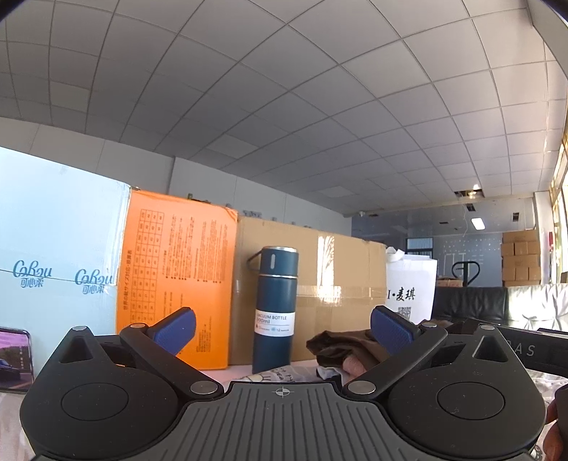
How far is the point at (166, 337) from me, looking through this camera? Measure in m. A rough figure will do.
About 0.1 metres from the camera.
How far is the point at (392, 144) from me, looking through this camera? Measure in m. A rough figure will do.
About 3.0 metres from the camera.
How far is the point at (153, 292) from me, looking through this camera? Measure in m. A rough figure will do.
About 0.4 metres from the camera.
How far is the point at (325, 193) from me, looking through this camera? Measure in m. A rough figure will do.
About 5.0 metres from the camera.
